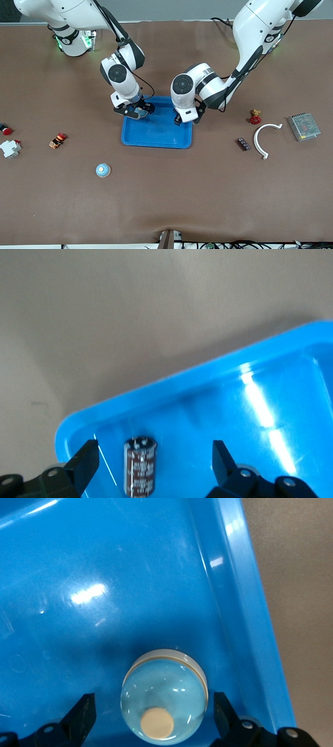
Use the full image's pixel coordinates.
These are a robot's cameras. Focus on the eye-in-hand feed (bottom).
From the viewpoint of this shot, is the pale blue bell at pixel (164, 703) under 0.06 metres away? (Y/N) N
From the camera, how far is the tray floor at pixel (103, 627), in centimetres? Approx. 15.7 centimetres
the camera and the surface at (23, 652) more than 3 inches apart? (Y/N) Y
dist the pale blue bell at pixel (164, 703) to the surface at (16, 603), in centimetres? Approx. 14.2 centimetres
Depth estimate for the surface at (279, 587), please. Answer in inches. Approx. 5.5 inches
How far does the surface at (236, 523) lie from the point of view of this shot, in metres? Approx. 0.105 metres
